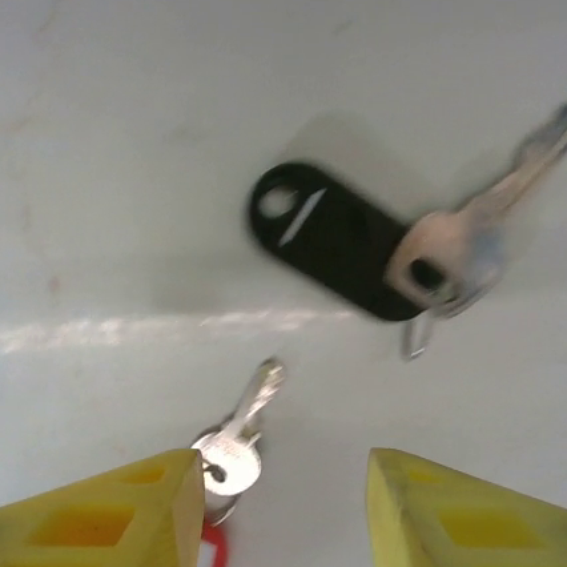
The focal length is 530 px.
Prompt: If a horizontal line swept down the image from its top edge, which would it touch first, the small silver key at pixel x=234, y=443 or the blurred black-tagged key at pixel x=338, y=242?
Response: the blurred black-tagged key

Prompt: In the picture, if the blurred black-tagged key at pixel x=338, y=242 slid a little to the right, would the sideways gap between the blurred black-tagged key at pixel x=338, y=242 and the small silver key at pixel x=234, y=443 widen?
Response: yes

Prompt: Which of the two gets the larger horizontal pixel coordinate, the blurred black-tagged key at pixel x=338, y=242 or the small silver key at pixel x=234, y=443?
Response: the blurred black-tagged key

